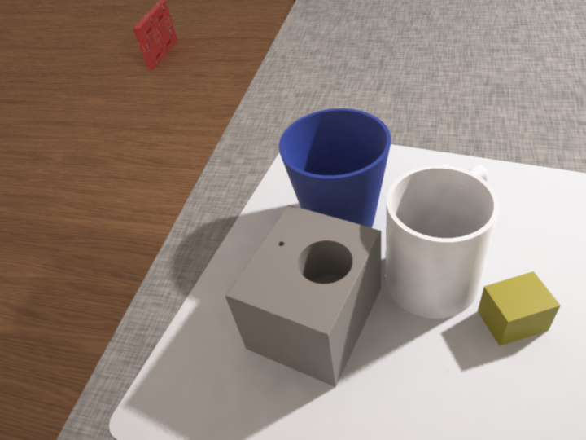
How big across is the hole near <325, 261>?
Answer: 3.6 centimetres
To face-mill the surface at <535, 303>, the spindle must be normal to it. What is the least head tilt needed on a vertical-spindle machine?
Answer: 0°
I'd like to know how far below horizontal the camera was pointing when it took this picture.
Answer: 46°
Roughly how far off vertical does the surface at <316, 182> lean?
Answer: 8°
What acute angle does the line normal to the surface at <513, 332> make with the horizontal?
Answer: 0°
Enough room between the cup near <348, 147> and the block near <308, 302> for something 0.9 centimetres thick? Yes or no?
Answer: yes
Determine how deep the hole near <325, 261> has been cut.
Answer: 3.9 centimetres
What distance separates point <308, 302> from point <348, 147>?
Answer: 17.1 centimetres
